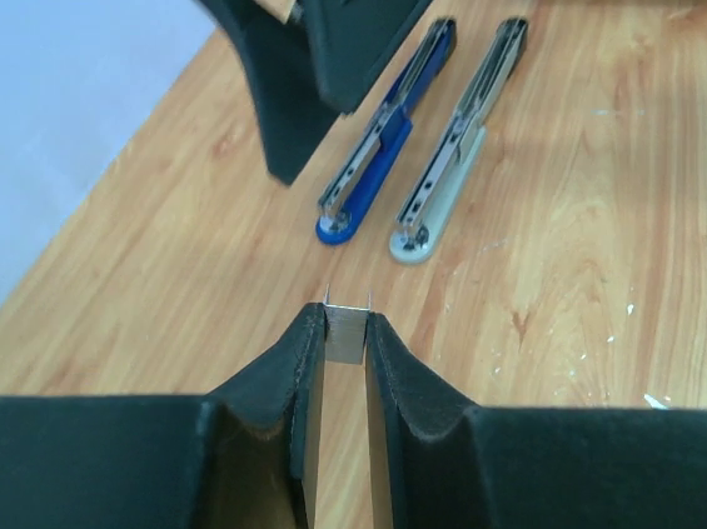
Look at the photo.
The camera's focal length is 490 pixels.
point (531, 125) vs point (681, 387) nearer ... point (681, 387)
further back: point (172, 109) or point (248, 263) ... point (172, 109)
point (653, 334) depth value (centimeters) ... 31.1
